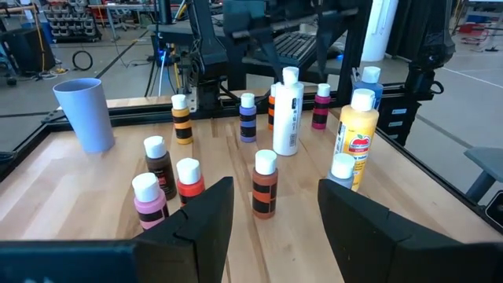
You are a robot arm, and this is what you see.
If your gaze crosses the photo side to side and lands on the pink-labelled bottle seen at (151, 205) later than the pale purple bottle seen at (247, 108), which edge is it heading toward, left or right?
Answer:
Left
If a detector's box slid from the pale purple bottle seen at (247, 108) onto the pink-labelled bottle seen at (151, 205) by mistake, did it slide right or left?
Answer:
Left
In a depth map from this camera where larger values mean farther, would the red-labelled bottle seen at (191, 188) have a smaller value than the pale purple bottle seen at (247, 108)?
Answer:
Yes
